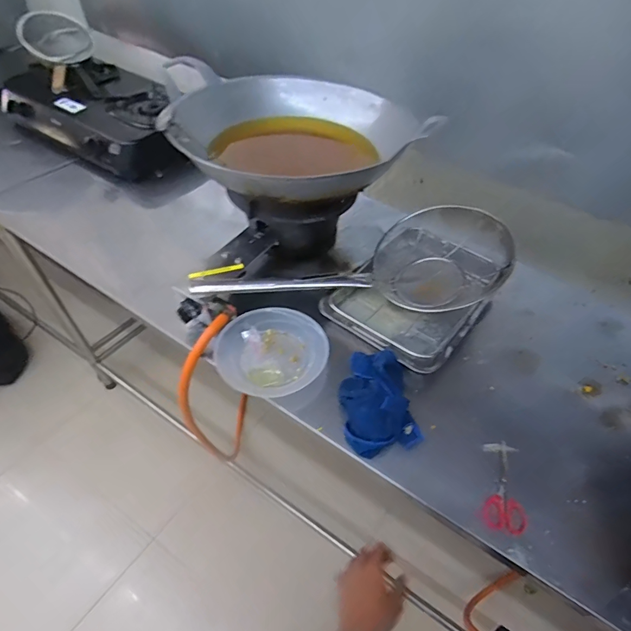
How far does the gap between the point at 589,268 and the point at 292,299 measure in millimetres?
1039

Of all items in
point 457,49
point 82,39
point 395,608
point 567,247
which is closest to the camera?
point 395,608

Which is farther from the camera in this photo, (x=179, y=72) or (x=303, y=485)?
(x=303, y=485)

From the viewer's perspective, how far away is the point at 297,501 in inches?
60.06

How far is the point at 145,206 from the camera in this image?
4.558ft

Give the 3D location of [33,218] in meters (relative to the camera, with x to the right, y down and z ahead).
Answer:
(-0.848, -0.287, 1.320)

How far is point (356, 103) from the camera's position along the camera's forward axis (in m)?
1.050

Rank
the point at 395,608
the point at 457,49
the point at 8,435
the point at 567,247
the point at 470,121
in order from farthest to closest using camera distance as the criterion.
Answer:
1. the point at 8,435
2. the point at 567,247
3. the point at 470,121
4. the point at 457,49
5. the point at 395,608

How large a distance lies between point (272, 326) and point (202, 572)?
1.123 meters

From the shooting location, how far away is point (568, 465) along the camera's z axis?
0.680 metres

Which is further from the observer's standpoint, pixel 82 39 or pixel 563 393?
pixel 82 39

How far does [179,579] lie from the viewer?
145.4cm

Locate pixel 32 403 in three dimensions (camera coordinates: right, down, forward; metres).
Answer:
(-1.250, 0.396, 1.882)

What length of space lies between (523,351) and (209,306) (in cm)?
66.7

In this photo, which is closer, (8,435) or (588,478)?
(588,478)

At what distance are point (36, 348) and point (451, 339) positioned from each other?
194.3cm

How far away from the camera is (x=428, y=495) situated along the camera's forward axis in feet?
2.131

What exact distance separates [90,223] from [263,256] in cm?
68.5

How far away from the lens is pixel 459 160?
3.981 feet

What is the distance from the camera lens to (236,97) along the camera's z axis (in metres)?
0.981

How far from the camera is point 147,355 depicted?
194.7cm

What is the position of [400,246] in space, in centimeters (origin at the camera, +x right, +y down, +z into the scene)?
(22.7, -18.0, 108.1)

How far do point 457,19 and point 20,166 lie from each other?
1437mm
